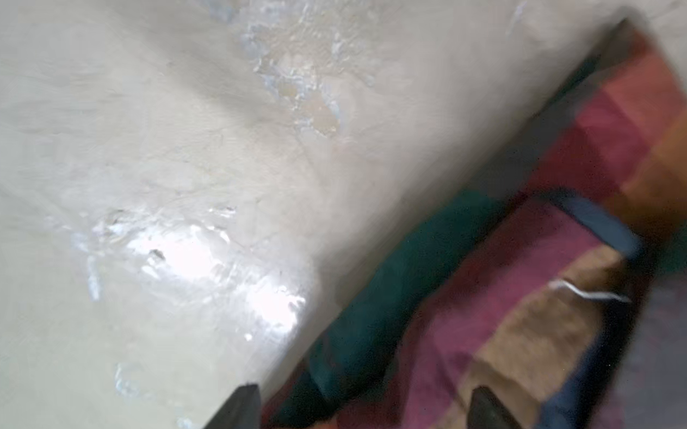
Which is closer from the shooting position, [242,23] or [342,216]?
[242,23]

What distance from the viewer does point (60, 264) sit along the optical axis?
0.496 ft

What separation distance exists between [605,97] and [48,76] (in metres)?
0.189

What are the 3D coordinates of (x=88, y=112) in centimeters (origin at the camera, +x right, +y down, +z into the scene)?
(-8.9, -3.4, 13.2)

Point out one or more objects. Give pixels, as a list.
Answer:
- shirt [512, 280]

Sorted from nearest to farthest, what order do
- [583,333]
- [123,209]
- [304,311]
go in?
[583,333]
[123,209]
[304,311]

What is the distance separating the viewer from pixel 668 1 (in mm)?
129

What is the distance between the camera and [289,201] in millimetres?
147

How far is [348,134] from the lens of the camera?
13.9 centimetres

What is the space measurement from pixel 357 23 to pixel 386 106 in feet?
0.096

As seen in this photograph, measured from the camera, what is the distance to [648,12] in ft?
0.425

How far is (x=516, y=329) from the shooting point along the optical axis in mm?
119

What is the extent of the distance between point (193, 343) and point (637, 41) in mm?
213

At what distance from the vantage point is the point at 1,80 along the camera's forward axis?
4.99 inches

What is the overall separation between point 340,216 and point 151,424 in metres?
0.133

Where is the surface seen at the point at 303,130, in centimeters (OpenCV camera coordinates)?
(-1.5, -3.0, 13.8)

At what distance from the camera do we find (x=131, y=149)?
0.449 ft

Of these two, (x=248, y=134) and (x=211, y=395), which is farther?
(x=211, y=395)
